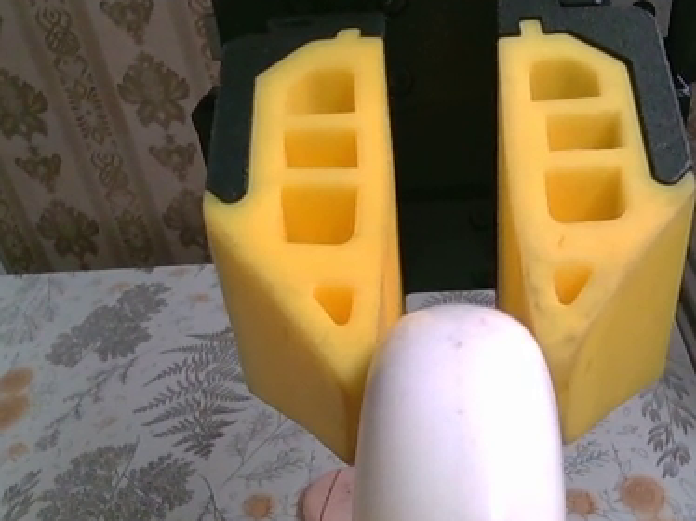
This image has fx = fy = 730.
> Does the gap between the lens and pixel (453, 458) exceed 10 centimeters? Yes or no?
No.
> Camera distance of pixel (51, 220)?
Approx. 81.9 centimeters.
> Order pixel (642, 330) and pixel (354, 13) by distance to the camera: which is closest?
Pixel (642, 330).
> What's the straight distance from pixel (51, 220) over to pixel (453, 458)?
Approx. 82.6 centimeters.
